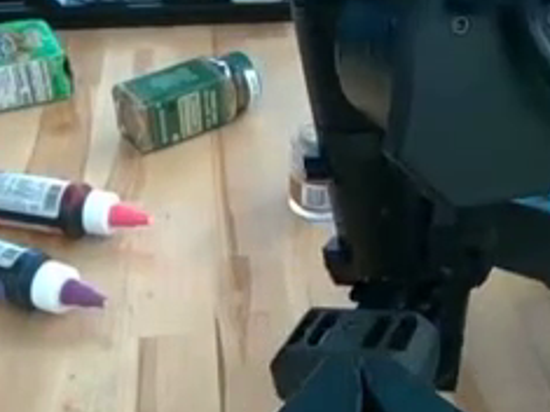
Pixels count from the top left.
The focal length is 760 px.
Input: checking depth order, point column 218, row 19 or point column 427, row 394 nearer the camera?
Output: point column 427, row 394
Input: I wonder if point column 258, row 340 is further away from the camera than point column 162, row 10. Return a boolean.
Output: False
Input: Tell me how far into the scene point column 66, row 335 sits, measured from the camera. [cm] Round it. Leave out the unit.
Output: 43
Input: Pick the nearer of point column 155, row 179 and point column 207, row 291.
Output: point column 207, row 291
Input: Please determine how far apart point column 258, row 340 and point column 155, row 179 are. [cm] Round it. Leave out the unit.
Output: 17
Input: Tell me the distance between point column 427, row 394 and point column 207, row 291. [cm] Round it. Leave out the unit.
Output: 37
